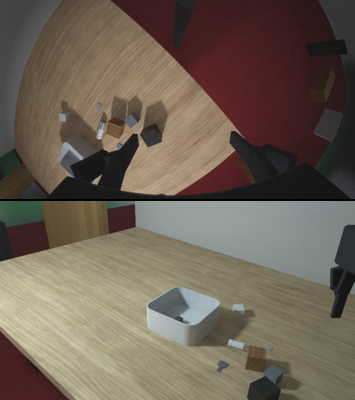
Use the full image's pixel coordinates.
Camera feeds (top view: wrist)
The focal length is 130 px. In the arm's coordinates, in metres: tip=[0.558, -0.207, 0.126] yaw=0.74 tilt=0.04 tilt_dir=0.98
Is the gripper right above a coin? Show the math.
Coin: at (99, 106)
Spot straight below the gripper: (176, 103)
Error right in the picture ≈ -0.237 m
Error up in the picture ≈ -0.004 m
Picture right, in the arm's axes = (cos(yaw), sin(yaw)) = (cos(0.74), sin(0.74)) = (0.738, 0.674)
Picture up, in the arm's axes = (-sin(yaw), cos(yaw)) = (-0.674, 0.738)
Move = error right × picture right + error up × picture up = -0.237 × (0.738, 0.674) + (-0.004) × (-0.674, 0.738) = (-0.172, -0.163) m
New position = tip + move = (0.558, -0.207) + (-0.172, -0.163) = (0.386, -0.370) m
Length of the move = √((-0.172)² + (-0.163)²) = 0.237 m
Lined up (within 0.02 m)? 0.237 ≥ 0.02, so no
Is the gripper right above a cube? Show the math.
Cube: at (115, 127)
Spot straight below the gripper: (176, 103)
Error right in the picture ≈ -0.168 m
Error up in the picture ≈ -0.056 m
Picture right, in the arm's axes = (cos(yaw), sin(yaw)) = (cos(0.74), sin(0.74)) = (0.738, 0.674)
Picture up, in the arm's axes = (-sin(yaw), cos(yaw)) = (-0.674, 0.738)
Move = error right × picture right + error up × picture up = -0.168 × (0.738, 0.674) + (-0.056) × (-0.674, 0.738) = (-0.086, -0.155) m
New position = tip + move = (0.558, -0.207) + (-0.086, -0.155) = (0.472, -0.362) m
Length of the move = √((-0.086)² + (-0.155)²) = 0.177 m
Lined up (within 0.02 m)? 0.177 ≥ 0.02, so no
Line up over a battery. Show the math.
Battery: at (101, 129)
Spot straight below the gripper: (176, 103)
Error right in the picture ≈ -0.232 m
Error up in the picture ≈ -0.074 m
Picture right, in the arm's axes = (cos(yaw), sin(yaw)) = (cos(0.74), sin(0.74)) = (0.738, 0.674)
Picture up, in the arm's axes = (-sin(yaw), cos(yaw)) = (-0.674, 0.738)
Move = error right × picture right + error up × picture up = -0.232 × (0.738, 0.674) + (-0.074) × (-0.674, 0.738) = (-0.121, -0.211) m
New position = tip + move = (0.558, -0.207) + (-0.121, -0.211) = (0.437, -0.418) m
Length of the move = √((-0.121)² + (-0.211)²) = 0.243 m
Lined up before the move (within 0.02 m)? 0.243 ≥ 0.02, so no
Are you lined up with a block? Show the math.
Block: at (151, 135)
Spot straight below the gripper: (176, 103)
Error right in the picture ≈ -0.067 m
Error up in the picture ≈ -0.075 m
Picture right, in the arm's axes = (cos(yaw), sin(yaw)) = (cos(0.74), sin(0.74)) = (0.738, 0.674)
Picture up, in the arm's axes = (-sin(yaw), cos(yaw)) = (-0.674, 0.738)
Move = error right × picture right + error up × picture up = -0.067 × (0.738, 0.674) + (-0.075) × (-0.674, 0.738) = (0.001, -0.101) m
New position = tip + move = (0.558, -0.207) + (0.001, -0.101) = (0.559, -0.308) m
Length of the move = √(0.001² + (-0.101)²) = 0.101 m
Lined up (within 0.02 m)? 0.101 ≥ 0.02, so no
